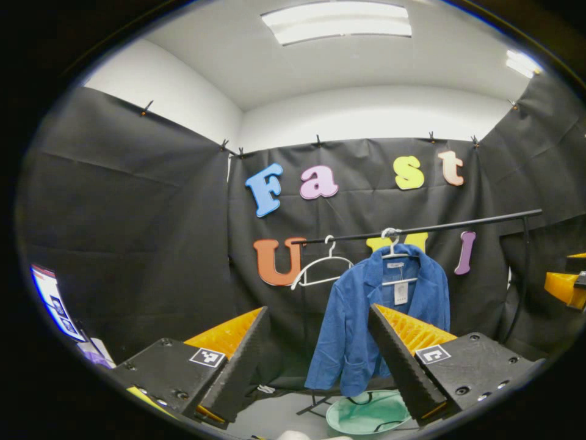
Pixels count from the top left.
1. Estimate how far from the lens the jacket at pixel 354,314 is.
467 millimeters
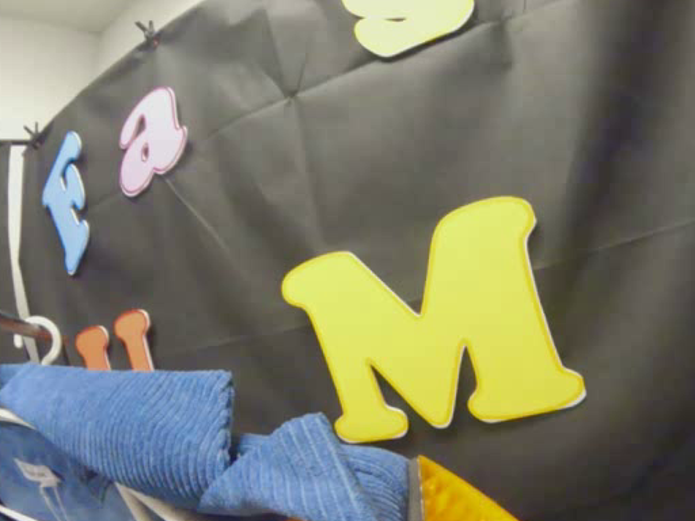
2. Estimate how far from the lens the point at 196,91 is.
762 millimeters
